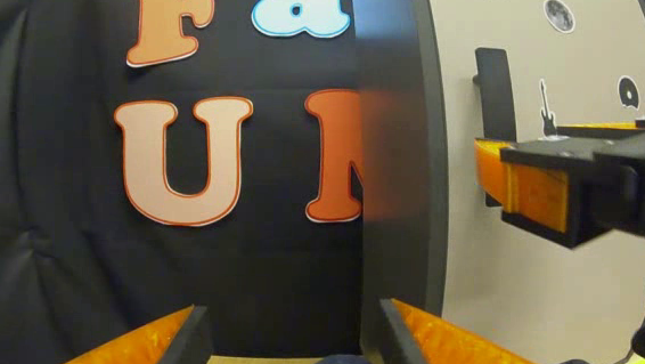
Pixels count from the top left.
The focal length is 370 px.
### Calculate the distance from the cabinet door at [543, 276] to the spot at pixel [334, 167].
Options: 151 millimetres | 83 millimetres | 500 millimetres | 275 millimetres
500 millimetres

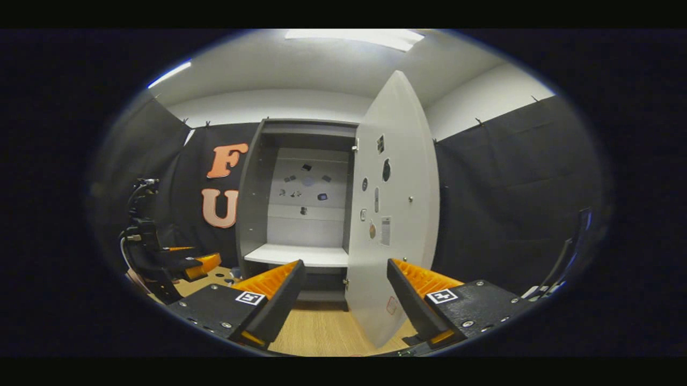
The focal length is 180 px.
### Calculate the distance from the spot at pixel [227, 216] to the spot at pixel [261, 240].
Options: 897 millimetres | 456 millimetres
456 millimetres

